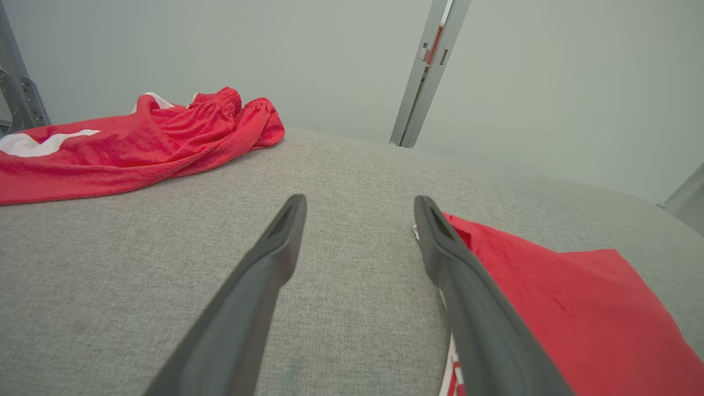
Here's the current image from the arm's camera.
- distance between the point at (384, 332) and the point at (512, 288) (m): 0.099
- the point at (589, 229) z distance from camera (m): 0.347
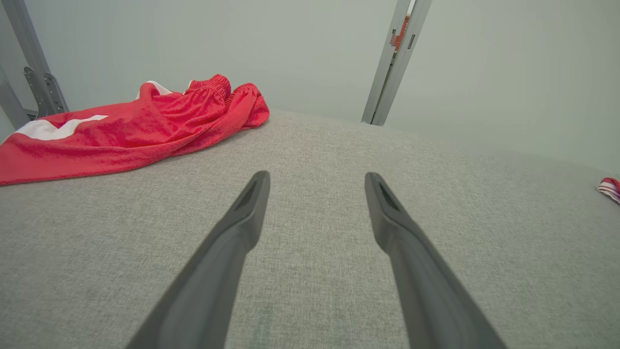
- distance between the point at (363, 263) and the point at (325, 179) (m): 0.103
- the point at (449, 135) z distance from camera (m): 0.759
